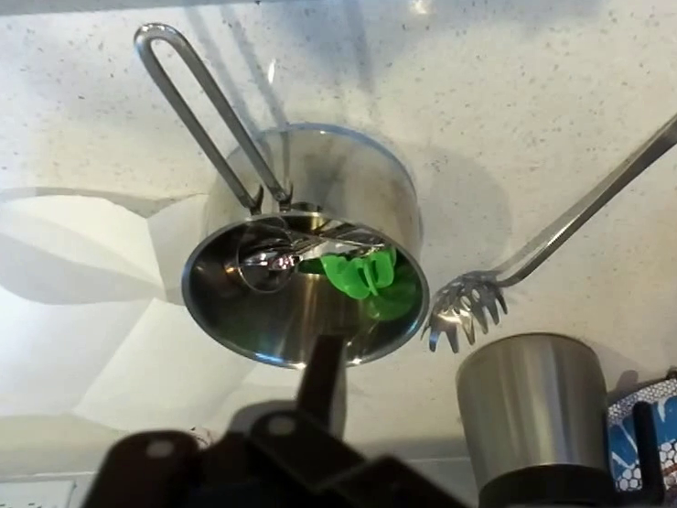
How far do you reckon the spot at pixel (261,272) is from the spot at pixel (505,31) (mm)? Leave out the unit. 226
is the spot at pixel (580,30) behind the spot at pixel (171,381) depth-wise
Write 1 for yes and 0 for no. 0
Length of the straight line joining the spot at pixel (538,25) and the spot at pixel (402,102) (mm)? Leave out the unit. 89
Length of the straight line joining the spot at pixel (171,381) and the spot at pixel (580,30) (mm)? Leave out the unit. 486
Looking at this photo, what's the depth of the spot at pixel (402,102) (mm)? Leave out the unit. 408
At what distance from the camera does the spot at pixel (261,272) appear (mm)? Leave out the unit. 476
